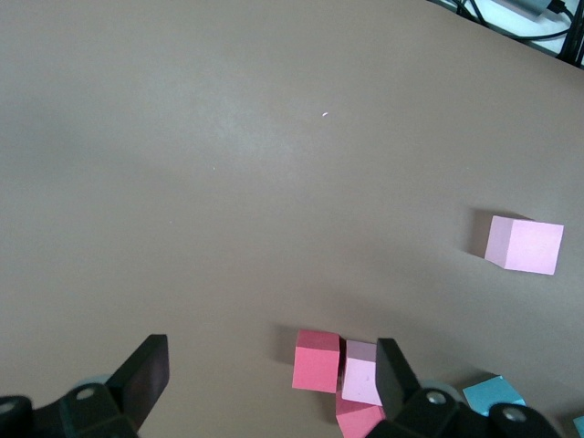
After mirroring the image horizontally, which of the two has the larger x coordinate, the pink block located at <317, 355> or the light blue block located at <494, 391>?
Answer:
The pink block.
Where would you grab the light blue block located at <494, 391>, its left or right side, to pull it in toward the middle of the image?
Answer:
Left.
If a line-scan sensor read this frame column by column starting from the left edge, which would it capture first, the pink block located at <317, 355> or the matte pink foam cube located at <522, 245>?
Answer:
The pink block.
